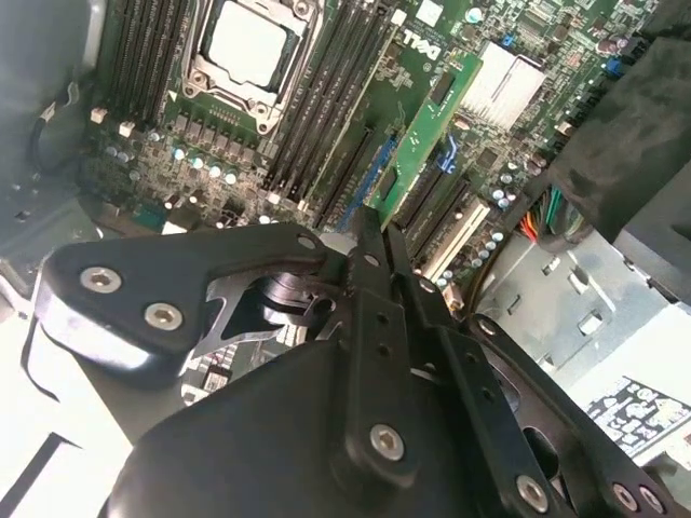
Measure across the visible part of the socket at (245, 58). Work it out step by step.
True size: about 7.8 cm
Edges: (186, 45), (303, 71)
Apparent size = sqrt((303 - 186)^2 + (71 - 45)^2) = 120 px
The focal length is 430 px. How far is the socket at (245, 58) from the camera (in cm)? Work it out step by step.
Depth = focal length * true size / apparent size = 430 * 7.8 / 120 = 27.9 cm
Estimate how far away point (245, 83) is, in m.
0.287
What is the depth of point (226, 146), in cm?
31.3
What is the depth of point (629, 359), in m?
0.213
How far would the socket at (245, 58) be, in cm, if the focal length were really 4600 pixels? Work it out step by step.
Depth = focal length * true size / apparent size = 4600 * 7.8 / 120 = 299.0 cm
